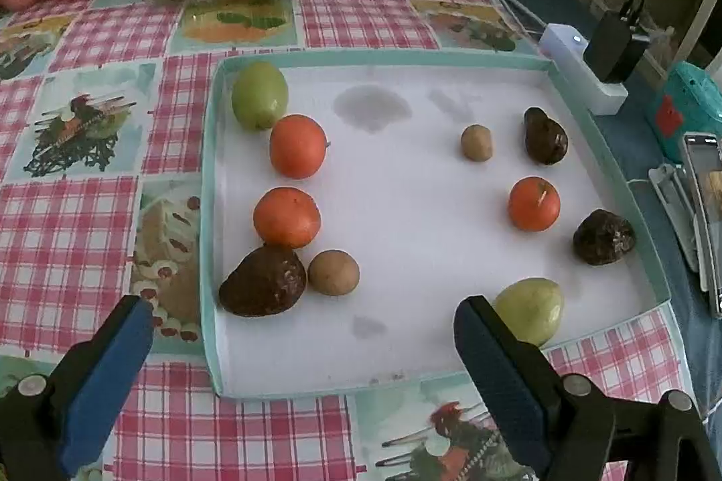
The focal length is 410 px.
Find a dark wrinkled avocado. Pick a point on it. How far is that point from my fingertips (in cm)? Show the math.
Where the fingertips would meet: at (304, 301), depth ≈ 12.9 cm
Dark wrinkled avocado: at (267, 283), depth ≈ 19.8 cm
Forward = object depth - fingertip depth = 19.8 - 12.9 = 6.9 cm
Right of the fingertips ≈ -1.7 cm
Down from the fingertips ≈ 1.0 cm
Total distance = √(forward² + right² + down²) = √(6.9² + (-1.7)² + 1.0²) = 7.2 cm
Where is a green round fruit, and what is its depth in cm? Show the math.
Location: (260, 92)
Edge pixels: (232, 95), (287, 95)
Apparent size = 287 - 232 = 55 px
Actual size ≈ 3.7 cm
Depth = focal length · actual size / apparent size = 410 · 3.7 / 55 = 27.6 cm
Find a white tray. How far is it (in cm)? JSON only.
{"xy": [420, 216], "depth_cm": 25.1}
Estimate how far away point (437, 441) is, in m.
0.175
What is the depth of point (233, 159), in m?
0.271
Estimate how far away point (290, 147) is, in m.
0.238
